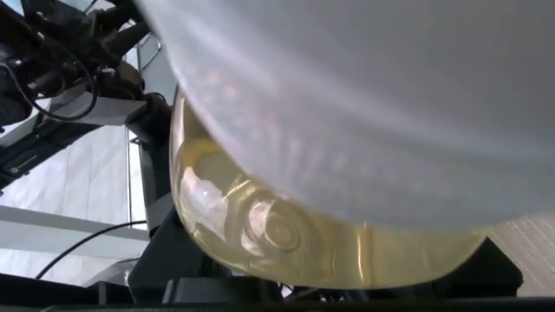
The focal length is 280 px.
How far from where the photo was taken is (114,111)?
1.568 ft
